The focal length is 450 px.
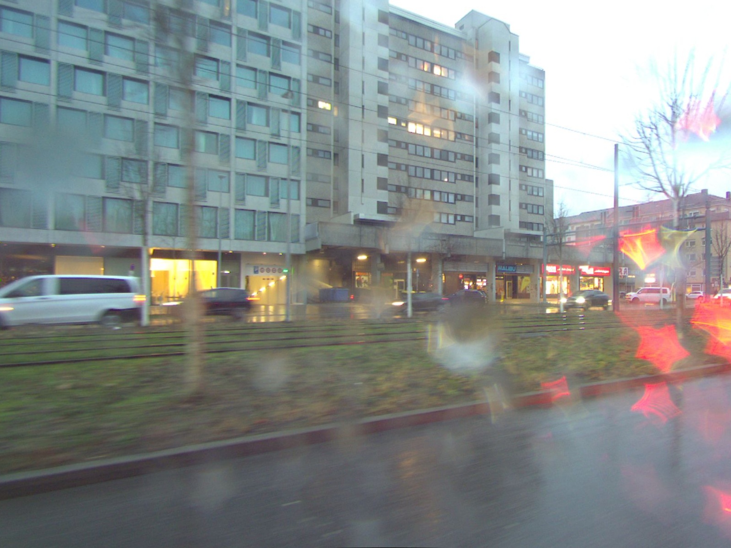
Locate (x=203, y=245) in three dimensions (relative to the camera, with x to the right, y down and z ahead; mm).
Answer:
(-12333, -2147, 35335)

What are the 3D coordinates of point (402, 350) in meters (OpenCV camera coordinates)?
(0.72, 1.44, 8.69)

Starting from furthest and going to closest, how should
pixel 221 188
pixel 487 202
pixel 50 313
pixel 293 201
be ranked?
pixel 487 202 > pixel 293 201 > pixel 221 188 > pixel 50 313

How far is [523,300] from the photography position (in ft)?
147

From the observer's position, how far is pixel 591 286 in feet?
218

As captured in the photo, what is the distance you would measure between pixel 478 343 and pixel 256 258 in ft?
106

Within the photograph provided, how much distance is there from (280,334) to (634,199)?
8970 mm

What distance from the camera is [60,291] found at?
15501 millimetres

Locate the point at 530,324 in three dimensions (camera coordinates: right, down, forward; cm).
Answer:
(532, 155, 1418)

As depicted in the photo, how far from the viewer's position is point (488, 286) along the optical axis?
163 feet

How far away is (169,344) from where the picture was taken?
922cm

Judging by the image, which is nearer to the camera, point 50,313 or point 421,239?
point 50,313

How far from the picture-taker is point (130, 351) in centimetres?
827

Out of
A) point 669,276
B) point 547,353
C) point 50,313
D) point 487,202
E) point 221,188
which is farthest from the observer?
point 487,202

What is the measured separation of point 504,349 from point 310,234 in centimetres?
2961

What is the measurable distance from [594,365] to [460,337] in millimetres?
3719

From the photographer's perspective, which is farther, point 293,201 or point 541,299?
point 541,299

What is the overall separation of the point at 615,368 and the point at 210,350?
22.4 ft

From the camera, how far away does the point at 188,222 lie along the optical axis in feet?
115

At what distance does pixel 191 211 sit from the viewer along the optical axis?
35182mm

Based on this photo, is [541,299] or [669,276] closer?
[669,276]

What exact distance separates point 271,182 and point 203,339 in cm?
2949

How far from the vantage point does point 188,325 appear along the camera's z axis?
14.1 metres
